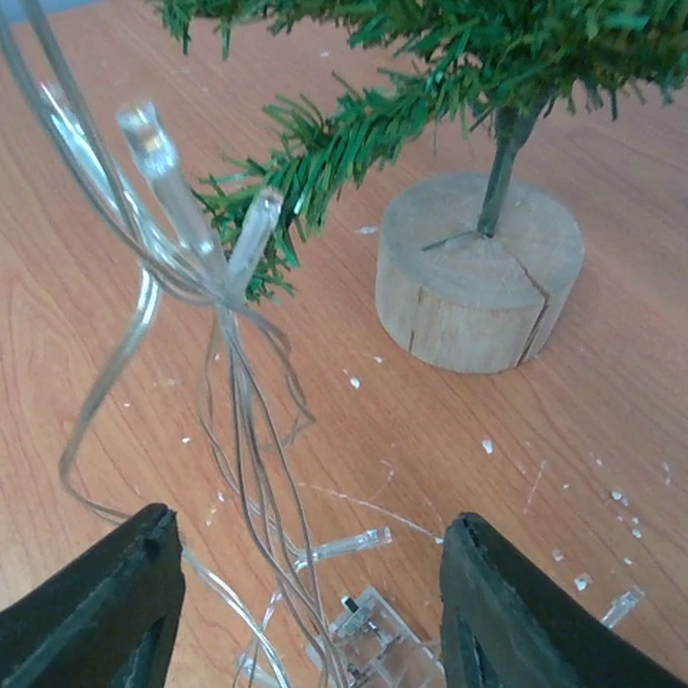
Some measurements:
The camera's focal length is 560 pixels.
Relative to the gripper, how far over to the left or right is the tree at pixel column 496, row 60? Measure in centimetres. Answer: right 5.7
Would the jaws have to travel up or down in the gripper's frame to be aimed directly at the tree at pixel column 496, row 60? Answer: up
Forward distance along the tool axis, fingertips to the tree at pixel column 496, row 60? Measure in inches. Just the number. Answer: 5.1
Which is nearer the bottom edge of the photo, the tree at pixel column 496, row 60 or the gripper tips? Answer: the gripper tips
